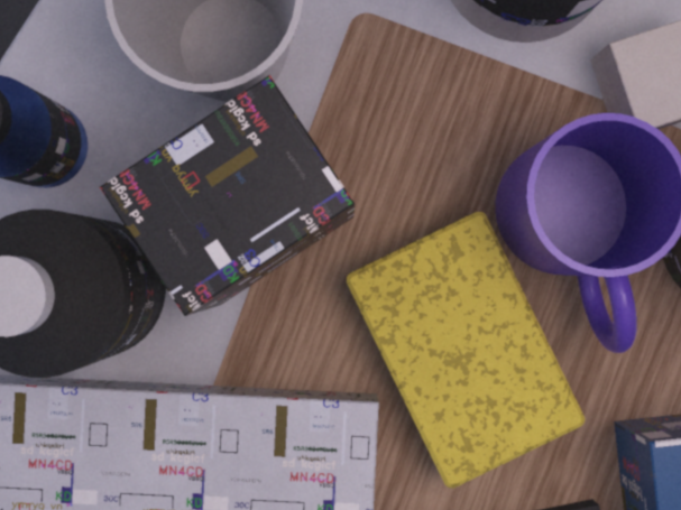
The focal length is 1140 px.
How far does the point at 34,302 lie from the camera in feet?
1.396

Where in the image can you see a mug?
(597, 211)

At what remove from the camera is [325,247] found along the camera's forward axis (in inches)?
22.82

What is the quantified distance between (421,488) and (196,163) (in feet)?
0.730

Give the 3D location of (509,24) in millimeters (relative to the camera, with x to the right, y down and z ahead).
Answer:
(81, -110, 546)

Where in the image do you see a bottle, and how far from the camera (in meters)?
(55, 293), 0.444 meters

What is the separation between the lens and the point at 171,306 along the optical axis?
58.1 centimetres

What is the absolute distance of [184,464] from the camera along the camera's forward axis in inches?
21.28

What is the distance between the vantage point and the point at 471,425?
540 millimetres

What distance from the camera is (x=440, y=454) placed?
54.0 centimetres

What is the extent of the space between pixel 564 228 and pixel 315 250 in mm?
126

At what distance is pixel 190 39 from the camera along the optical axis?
1.898 ft

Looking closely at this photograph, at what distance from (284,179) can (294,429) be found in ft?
0.472

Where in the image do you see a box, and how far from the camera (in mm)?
(230, 198), 450 mm

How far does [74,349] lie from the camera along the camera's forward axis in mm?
463

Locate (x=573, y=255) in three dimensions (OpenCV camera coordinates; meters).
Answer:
(0.117, 0.000, 0.575)

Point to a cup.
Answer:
(205, 25)

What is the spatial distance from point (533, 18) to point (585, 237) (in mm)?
116
